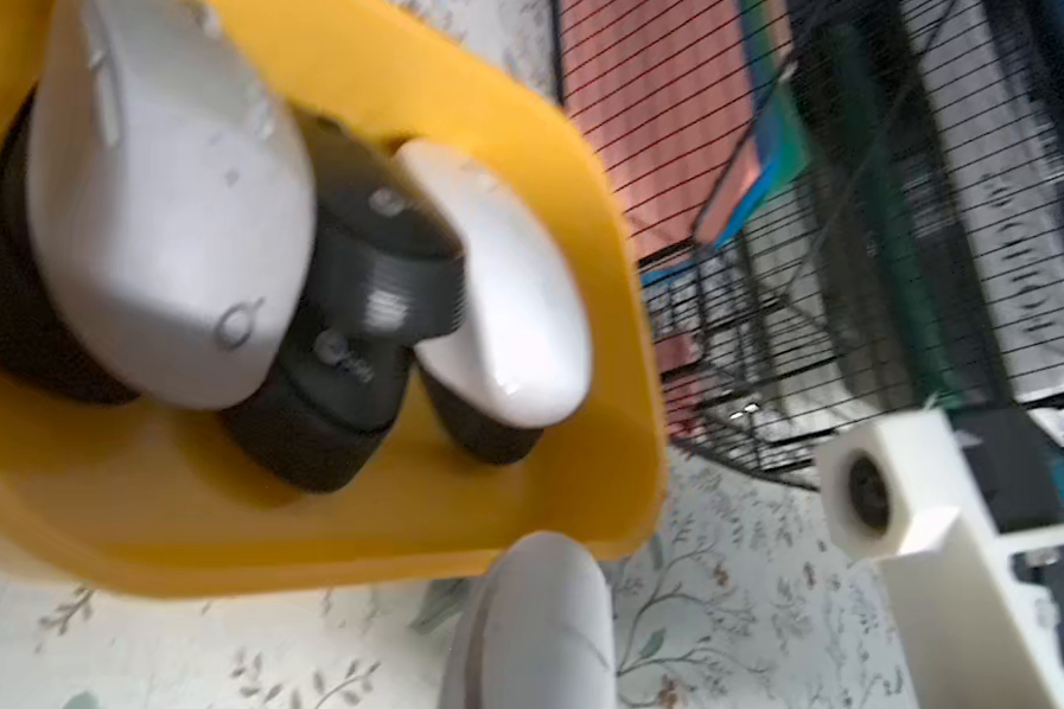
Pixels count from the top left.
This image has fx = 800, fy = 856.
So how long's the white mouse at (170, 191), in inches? 3.6 inches, roughly.
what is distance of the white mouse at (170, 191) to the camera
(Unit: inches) 6.6 inches.
